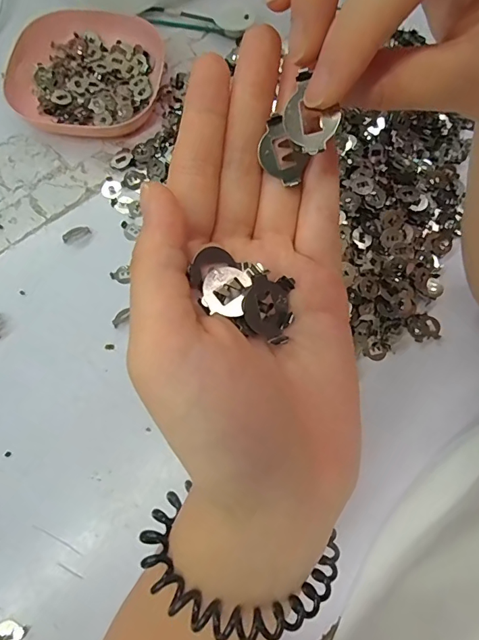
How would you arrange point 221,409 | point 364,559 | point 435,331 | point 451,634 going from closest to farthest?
1. point 221,409
2. point 451,634
3. point 364,559
4. point 435,331

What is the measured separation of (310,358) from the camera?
0.138 m

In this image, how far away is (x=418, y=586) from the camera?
212mm

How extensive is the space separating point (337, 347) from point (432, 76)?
3.26 inches

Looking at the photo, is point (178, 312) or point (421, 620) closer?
point (178, 312)

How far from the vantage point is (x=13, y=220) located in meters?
0.376

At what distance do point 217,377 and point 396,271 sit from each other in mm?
281

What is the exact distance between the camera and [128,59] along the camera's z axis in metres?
0.424

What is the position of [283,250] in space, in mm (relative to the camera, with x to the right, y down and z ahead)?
(15, -23, 145)

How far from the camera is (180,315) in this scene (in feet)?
0.384

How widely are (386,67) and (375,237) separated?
0.809 feet

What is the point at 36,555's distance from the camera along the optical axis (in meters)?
0.301

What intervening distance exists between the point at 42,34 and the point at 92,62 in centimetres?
5.9

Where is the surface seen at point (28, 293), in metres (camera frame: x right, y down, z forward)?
(-0.168, -0.022, 0.356)

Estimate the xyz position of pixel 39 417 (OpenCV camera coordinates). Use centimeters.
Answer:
(-14.6, 7.1, 33.1)

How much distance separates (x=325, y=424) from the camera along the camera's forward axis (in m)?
0.131

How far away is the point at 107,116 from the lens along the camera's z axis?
405 millimetres

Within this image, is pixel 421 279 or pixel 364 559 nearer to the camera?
pixel 364 559

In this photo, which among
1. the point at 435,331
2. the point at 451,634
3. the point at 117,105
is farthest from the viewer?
the point at 117,105

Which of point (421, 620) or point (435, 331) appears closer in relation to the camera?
point (421, 620)

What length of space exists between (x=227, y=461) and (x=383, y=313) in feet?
0.872

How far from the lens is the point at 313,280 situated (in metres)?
0.142

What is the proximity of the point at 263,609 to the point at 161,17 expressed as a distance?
0.514m
